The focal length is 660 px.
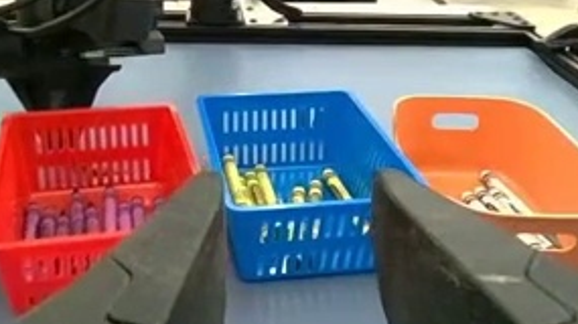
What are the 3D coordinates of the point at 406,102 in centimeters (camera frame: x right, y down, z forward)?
(8.1, -4.2, 46.6)

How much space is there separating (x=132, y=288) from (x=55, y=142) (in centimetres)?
39.7

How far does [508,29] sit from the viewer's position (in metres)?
0.797

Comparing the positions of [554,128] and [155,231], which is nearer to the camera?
[155,231]

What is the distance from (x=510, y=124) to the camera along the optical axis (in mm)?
478

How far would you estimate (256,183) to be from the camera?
0.450m

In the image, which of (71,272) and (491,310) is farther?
(71,272)

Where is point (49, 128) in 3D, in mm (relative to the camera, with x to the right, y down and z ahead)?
(-161, -22, 433)

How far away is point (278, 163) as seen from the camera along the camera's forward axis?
485 mm

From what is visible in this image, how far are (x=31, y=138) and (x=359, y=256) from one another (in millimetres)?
227

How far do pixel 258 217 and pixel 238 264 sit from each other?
0.039 m

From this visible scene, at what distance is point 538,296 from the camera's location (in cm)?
6.9

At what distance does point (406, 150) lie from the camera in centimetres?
48.1

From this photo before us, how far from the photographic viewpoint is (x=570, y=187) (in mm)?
420

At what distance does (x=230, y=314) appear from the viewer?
349 mm

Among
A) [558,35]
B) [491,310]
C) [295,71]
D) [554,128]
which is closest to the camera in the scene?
[491,310]

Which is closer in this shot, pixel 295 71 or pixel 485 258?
pixel 485 258

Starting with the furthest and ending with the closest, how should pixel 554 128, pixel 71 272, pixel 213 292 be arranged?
pixel 554 128, pixel 71 272, pixel 213 292

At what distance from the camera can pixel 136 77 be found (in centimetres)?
63.9

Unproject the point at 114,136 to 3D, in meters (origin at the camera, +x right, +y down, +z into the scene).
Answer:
(-0.121, -0.018, 0.449)

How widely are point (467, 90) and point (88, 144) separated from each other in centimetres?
38.1

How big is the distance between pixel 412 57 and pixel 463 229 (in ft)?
2.224

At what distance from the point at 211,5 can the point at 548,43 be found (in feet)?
1.233
